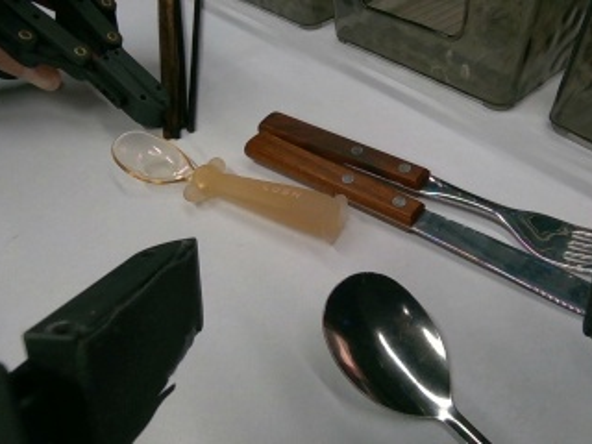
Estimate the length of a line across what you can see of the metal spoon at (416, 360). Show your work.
True span ~ 3.1 cm
Endpoints: (370, 398), (443, 340)
Apparent span = sqrt((443 - 370)**2 + (398 - 340)**2) = 93 px
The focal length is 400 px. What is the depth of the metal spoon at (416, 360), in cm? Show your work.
Distance = focal length * true span / apparent span = 400 * 3.1 / 93 = 13.3 cm
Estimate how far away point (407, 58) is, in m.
0.25
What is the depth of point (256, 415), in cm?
12.9
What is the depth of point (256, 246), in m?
0.17
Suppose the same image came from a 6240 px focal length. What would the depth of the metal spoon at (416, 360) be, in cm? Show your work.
Distance = focal length * true span / apparent span = 6240 * 3.1 / 93 = 208.0 cm
